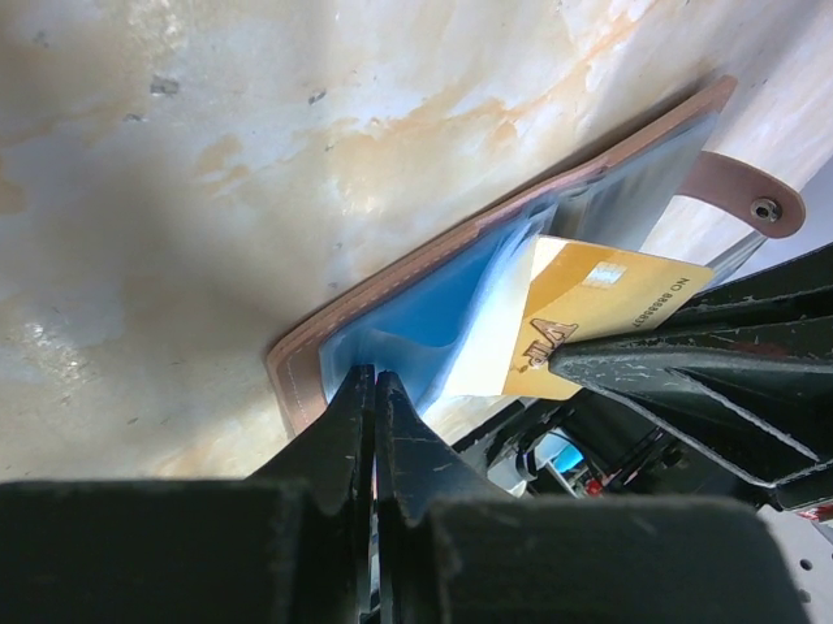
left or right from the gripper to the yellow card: Right.
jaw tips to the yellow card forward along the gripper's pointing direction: 2.8 cm.
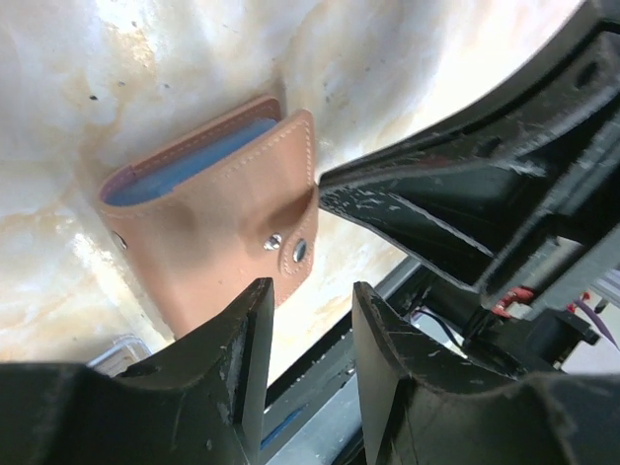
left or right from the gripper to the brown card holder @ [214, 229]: Left.
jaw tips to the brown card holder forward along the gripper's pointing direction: 1.6 cm.
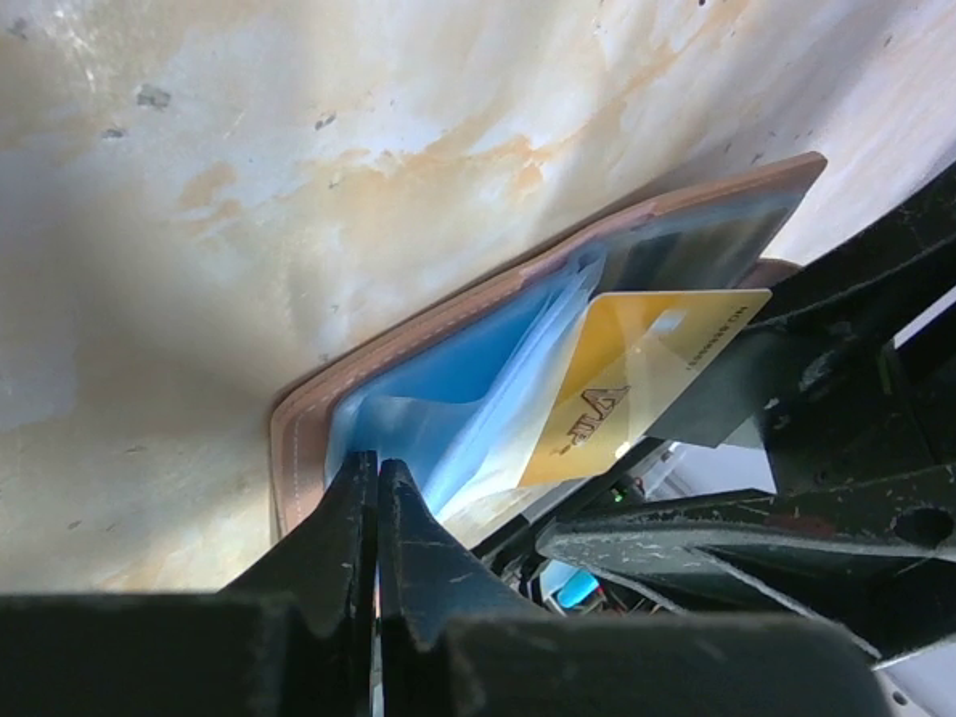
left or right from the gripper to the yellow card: Right.
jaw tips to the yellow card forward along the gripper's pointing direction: 3.9 cm.
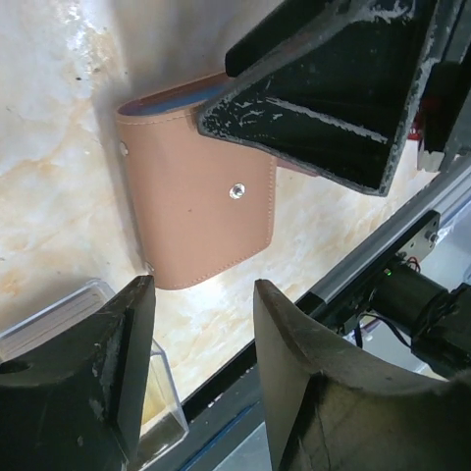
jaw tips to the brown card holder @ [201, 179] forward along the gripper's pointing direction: 7.3 cm.
